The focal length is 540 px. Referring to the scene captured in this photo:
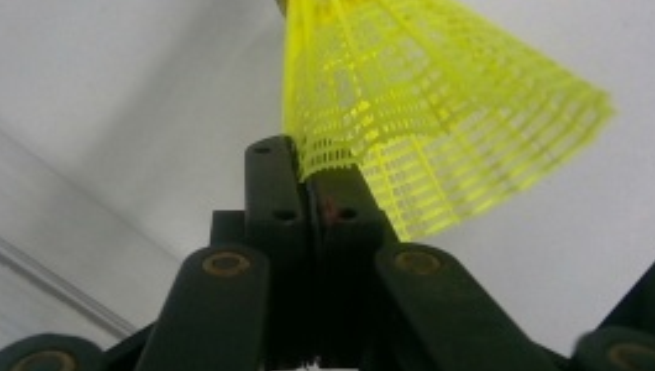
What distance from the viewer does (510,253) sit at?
19.5cm

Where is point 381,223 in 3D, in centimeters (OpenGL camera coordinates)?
(0.9, -0.6, -9.0)

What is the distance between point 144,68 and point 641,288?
0.776 ft

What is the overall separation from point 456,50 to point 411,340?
6.3 cm

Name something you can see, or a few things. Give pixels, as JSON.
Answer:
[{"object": "yellow mesh", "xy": [414, 105]}]

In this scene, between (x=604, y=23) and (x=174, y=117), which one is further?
(x=604, y=23)

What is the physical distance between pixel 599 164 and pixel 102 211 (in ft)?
0.552

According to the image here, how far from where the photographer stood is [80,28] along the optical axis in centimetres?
14.9

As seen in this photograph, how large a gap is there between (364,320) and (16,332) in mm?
124

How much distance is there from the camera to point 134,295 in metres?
0.163

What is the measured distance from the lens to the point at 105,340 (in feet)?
0.531

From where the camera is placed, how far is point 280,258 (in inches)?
3.41

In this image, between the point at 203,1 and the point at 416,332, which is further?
the point at 203,1

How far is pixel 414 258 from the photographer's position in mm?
86

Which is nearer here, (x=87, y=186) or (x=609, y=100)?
(x=87, y=186)

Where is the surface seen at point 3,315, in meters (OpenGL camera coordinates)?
(-0.100, -0.040, -0.153)

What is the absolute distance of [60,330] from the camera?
15.8 centimetres

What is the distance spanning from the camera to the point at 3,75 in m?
0.145
